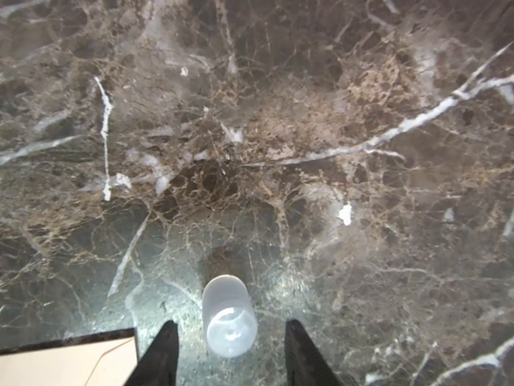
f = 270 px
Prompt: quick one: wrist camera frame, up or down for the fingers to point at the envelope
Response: Camera frame says down.

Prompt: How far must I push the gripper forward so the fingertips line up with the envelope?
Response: About 0.015 m, forward only.

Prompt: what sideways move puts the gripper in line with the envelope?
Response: Around 0.072 m to the left.

